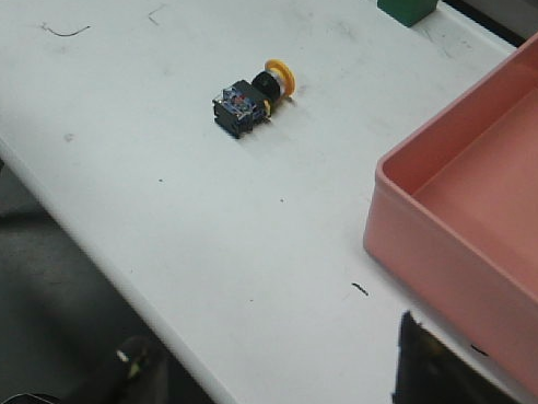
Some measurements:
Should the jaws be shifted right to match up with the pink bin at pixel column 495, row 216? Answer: yes
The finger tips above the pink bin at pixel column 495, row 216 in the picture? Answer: no
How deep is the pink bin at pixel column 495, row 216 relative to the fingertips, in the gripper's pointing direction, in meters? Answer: approx. 0.339 meters
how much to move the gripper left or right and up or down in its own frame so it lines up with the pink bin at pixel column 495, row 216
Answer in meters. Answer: 0.189 meters to the right, then 0.083 meters down
